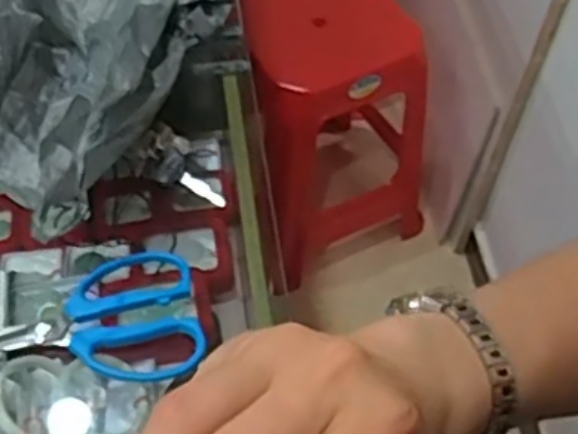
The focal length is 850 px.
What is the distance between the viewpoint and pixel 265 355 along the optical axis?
0.809 feet

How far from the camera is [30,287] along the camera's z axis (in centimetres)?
71.3

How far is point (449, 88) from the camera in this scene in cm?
172.5

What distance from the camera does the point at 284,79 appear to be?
1408 millimetres

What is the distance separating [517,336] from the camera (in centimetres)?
33.4

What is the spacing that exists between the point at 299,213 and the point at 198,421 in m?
1.426

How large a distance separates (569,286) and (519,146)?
1.219 m

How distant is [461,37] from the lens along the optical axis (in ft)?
5.361

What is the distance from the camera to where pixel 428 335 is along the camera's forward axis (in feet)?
1.057

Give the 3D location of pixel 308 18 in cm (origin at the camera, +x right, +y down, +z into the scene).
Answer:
(2.8, -34.2, 150.0)

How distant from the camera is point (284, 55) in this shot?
143.0cm

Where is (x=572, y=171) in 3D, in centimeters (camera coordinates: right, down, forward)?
(41.6, -6.6, 133.8)

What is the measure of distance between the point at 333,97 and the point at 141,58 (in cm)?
79.4

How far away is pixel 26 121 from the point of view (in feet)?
2.350

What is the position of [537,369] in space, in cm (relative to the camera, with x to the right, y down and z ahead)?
(9.2, 5.8, 33.3)

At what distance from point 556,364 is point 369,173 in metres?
1.661
